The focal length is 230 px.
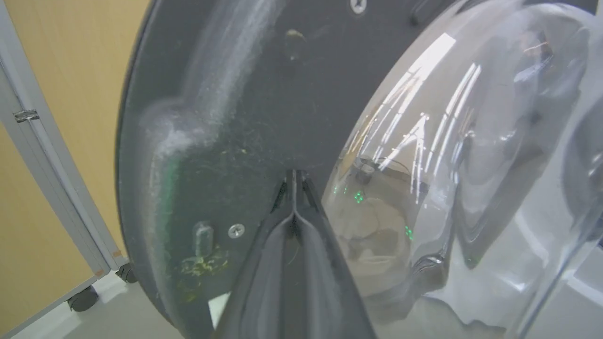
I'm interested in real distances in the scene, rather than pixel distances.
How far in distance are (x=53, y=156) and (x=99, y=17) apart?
12.85 inches

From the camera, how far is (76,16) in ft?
1.462

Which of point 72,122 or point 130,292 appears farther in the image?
point 130,292

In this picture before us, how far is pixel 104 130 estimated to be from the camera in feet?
1.782

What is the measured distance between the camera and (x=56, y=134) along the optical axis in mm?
490

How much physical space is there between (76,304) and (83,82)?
23.88 inches

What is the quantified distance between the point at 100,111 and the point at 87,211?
0.852 ft

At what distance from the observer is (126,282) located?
67.5cm

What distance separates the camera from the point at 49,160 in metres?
0.494

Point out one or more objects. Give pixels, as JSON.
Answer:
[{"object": "glass bowl", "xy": [447, 164]}]

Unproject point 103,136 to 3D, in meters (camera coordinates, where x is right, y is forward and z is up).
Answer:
(-0.472, 0.546, 0.067)

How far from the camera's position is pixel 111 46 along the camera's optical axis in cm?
50.0

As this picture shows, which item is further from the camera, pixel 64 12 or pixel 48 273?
pixel 48 273

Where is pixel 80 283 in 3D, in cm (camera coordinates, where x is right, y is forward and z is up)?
(-60.2, 60.5, -33.1)

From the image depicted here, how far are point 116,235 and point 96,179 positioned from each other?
0.172 meters

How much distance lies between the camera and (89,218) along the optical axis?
580mm

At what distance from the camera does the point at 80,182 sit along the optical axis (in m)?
0.544
